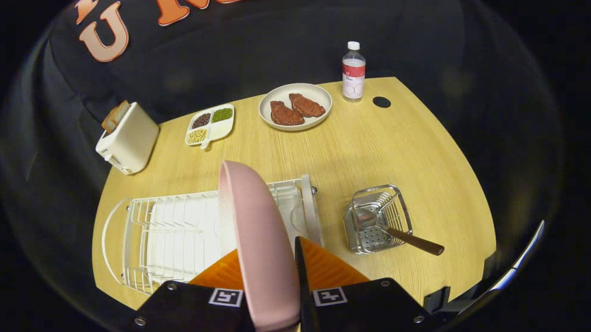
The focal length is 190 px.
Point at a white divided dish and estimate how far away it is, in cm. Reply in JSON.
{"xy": [209, 124], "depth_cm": 52.0}
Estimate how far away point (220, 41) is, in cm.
46.9
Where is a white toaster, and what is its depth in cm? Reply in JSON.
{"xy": [127, 139], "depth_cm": 41.6}
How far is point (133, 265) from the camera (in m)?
0.30
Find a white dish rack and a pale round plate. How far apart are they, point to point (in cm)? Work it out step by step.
White dish rack: at (170, 235), depth ≈ 33.6 cm
Pale round plate: at (295, 107), depth ≈ 49.0 cm
Difference across the image ≈ 43.8 cm
Depth difference = 49.0 - 33.6 = 15.4 cm
Total distance = √(difference across the image² + depth difference²) = √(43.8² + 15.4²) = 46.4 cm
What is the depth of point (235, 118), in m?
0.54
